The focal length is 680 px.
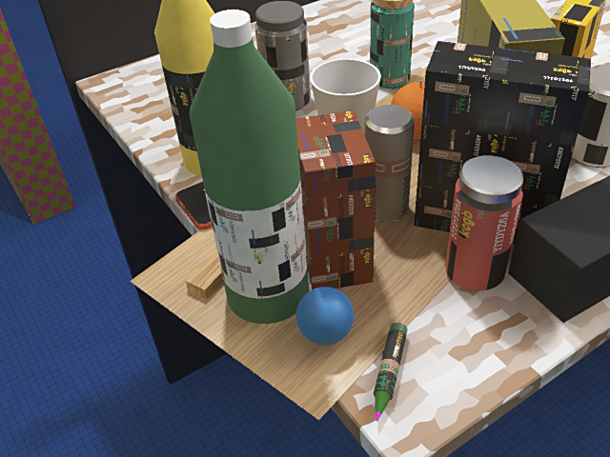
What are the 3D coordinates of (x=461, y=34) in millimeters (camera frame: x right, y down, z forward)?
(204, -252, 872)

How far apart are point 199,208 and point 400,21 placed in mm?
384

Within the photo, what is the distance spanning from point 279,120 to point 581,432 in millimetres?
1245

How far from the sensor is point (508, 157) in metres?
0.681

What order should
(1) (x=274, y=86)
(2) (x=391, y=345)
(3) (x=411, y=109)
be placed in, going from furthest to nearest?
1. (3) (x=411, y=109)
2. (2) (x=391, y=345)
3. (1) (x=274, y=86)

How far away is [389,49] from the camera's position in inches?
37.70

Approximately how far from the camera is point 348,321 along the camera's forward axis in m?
0.642

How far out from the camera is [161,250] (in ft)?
4.495

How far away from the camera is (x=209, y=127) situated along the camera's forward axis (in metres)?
0.539

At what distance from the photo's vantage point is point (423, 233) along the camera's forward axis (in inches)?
30.58

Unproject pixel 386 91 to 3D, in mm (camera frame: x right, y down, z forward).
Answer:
(121, -204, 1003)

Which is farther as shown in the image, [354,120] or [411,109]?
[411,109]

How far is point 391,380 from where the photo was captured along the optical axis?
0.616 meters

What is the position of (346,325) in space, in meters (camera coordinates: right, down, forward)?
(0.039, 0.092, 0.640)

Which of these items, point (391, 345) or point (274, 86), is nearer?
point (274, 86)

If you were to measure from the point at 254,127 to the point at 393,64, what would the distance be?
0.495m

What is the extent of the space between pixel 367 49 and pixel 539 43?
16.92 inches

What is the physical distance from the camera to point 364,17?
3.877ft

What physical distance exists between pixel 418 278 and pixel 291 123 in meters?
0.258

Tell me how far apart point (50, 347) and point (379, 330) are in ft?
4.235

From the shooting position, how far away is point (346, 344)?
0.669 m

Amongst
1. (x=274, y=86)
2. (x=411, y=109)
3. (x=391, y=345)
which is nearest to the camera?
(x=274, y=86)

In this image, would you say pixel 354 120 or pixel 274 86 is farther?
pixel 354 120
